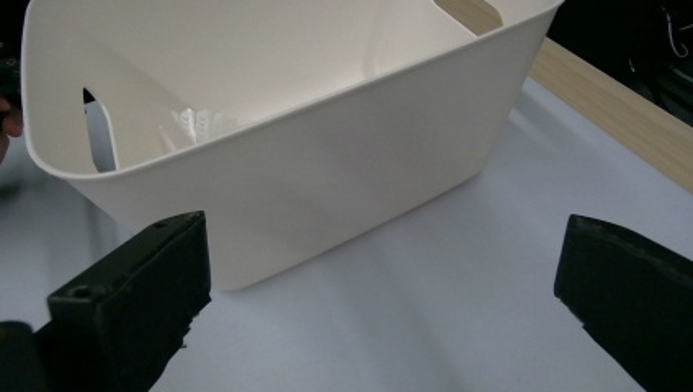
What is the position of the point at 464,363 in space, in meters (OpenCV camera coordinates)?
(0.073, 0.103, 0.216)

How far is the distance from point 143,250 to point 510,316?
0.23 m

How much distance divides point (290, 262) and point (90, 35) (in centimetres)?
18.9

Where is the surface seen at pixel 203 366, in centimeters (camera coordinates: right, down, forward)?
(-9.2, 11.1, 22.9)

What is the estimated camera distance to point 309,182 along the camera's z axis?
0.578 ft

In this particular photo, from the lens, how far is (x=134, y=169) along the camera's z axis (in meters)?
0.12

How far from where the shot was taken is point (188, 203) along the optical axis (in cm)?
14.6

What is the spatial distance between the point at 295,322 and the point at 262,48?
0.23 metres

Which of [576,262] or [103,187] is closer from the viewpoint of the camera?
[576,262]

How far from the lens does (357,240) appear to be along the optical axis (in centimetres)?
26.8

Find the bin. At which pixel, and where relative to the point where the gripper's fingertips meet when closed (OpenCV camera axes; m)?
(344, 154), offset (-0.010, -0.026, 0.058)

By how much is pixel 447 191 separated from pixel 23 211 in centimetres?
35.6

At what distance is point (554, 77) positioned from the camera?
13.37 inches

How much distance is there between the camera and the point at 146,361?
66 millimetres

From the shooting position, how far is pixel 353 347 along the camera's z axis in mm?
227

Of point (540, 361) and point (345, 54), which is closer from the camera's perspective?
point (540, 361)

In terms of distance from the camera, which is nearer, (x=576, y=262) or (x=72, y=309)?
(x=72, y=309)

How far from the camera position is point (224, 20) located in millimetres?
275
